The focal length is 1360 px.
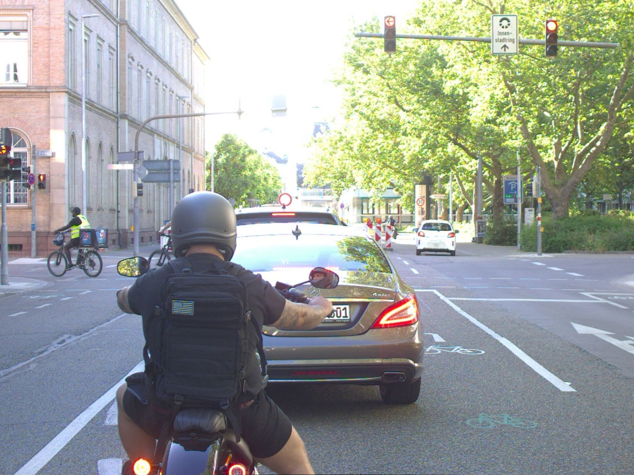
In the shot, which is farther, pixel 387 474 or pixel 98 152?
pixel 98 152

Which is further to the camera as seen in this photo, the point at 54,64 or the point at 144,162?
the point at 144,162

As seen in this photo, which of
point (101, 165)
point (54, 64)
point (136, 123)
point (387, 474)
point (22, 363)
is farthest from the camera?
point (136, 123)

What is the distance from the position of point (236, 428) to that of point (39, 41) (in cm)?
4546

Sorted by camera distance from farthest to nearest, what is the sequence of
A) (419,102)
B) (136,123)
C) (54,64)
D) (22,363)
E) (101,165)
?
1. (419,102)
2. (136,123)
3. (101,165)
4. (54,64)
5. (22,363)

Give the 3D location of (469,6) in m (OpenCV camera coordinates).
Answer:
(5.94, -8.95, 52.86)

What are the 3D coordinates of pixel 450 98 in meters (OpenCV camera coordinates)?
(6.97, -7.21, 70.69)

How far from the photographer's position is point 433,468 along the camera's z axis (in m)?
8.16

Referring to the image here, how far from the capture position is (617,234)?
5307 cm

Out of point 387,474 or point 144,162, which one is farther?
point 144,162

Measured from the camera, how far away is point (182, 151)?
77.7m

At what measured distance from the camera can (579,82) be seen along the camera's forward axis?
164 feet

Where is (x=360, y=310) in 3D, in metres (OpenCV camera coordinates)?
(0.31, 0.52, 9.67)

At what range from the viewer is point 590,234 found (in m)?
54.2

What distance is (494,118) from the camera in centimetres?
5892

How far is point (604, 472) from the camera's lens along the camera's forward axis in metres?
8.11

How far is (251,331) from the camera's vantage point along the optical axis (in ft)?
16.3

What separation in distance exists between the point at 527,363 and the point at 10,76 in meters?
37.8

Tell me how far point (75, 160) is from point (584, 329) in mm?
32491

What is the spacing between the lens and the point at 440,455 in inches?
340

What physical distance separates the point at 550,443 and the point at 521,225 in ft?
207

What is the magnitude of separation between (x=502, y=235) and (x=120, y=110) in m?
23.4

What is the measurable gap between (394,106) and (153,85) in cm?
1613
